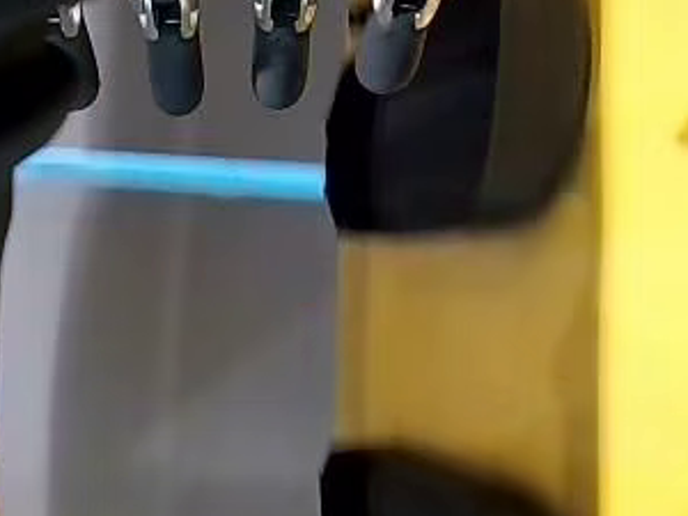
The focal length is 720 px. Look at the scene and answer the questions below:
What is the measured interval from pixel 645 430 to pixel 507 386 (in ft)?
0.322

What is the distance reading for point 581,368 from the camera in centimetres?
34.7

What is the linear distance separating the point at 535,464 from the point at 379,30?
0.270m

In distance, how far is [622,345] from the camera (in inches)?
12.71

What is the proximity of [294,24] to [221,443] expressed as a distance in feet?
2.188

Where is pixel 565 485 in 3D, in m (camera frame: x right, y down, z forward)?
(0.098, 0.102, 0.350)

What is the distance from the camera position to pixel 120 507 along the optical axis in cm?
75.9

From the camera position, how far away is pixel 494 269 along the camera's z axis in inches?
16.58

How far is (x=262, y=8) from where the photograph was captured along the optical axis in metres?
0.170

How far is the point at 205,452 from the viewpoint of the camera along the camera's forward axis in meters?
0.775

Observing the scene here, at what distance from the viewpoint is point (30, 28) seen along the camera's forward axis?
0.185 ft

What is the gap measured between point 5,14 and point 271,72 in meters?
0.138

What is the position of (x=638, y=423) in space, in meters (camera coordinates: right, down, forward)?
(0.115, 0.065, 0.310)

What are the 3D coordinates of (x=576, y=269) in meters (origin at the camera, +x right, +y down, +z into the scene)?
(0.106, 0.005, 0.353)

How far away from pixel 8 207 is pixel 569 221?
32.8 centimetres

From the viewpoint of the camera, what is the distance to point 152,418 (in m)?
0.770

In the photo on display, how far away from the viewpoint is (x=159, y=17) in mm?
165
